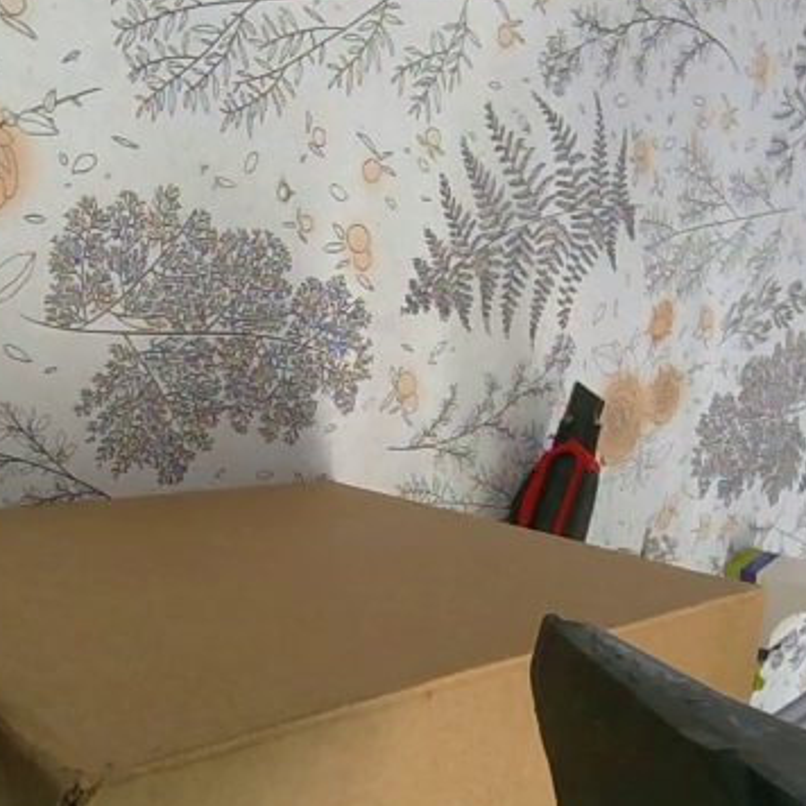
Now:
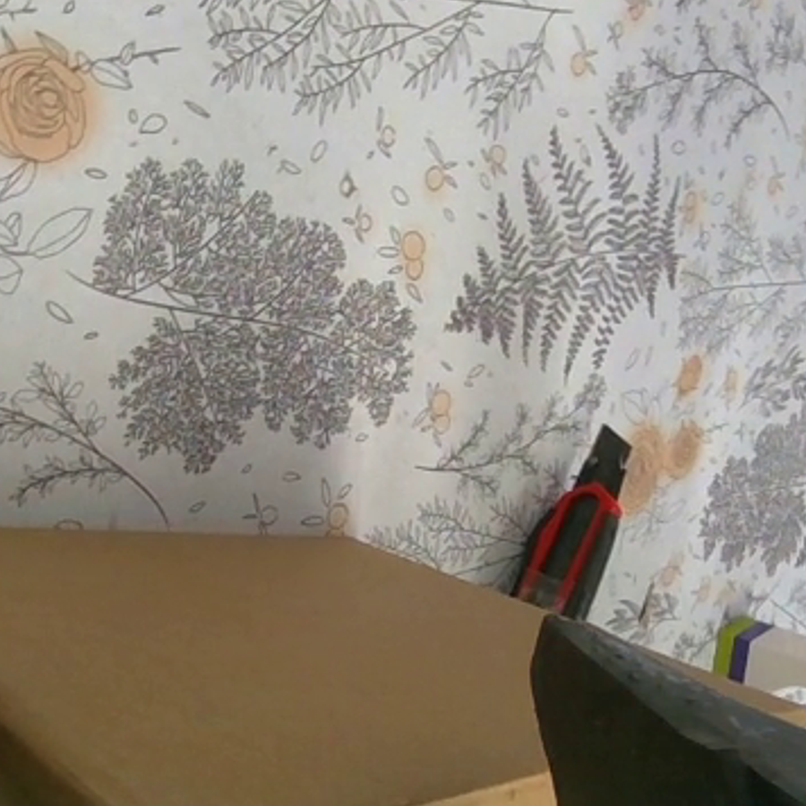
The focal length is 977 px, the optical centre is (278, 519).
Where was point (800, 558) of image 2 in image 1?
[803, 483]
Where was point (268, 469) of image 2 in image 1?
[241, 471]
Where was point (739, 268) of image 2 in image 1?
[701, 208]
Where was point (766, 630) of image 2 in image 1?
[772, 560]
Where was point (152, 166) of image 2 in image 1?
[88, 203]
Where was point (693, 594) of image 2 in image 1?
[693, 533]
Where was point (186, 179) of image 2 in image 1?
[124, 210]
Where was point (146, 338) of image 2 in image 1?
[104, 365]
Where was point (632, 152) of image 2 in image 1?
[573, 113]
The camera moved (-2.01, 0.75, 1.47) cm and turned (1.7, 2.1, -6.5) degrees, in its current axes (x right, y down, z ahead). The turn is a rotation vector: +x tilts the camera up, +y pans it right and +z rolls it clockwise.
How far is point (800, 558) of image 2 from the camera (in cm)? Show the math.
In image 1: (803, 483)
Lens distortion: small
Corrected for the turn = (803, 483) rotated by (-1.7, -2.1, 6.5) degrees = (757, 569)
Disparity in x = 757 - 800 = -43 px
Pixels from centre = 757 - 278 = 479 px
Depth = (focal length × move right - pixels from centre × move ahead) / disparity = (977 × (-2.01) - 479 × 1.47) / (-43) = (-1963.77 - 704.13) / (-43) = -2667.9 / (-43) = 62.0 cm
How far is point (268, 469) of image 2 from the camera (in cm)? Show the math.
In image 1: (241, 471)
Lens distortion: small
Corrected for the turn = (241, 471) rotated by (-1.7, -2.1, 6.5) degrees = (209, 494)
Disparity in x = 209 - 268 = -59 px
Pixels from centre = 209 - 278 = -69 px
Depth = (focal length × move right - pixels from centre × move ahead) / disparity = (977 × (-2.01) - (-69) × 1.47) / (-59) = (-1963.77 - (-101.43)) / (-59) = -1862.34 / (-59) = 31.6 cm
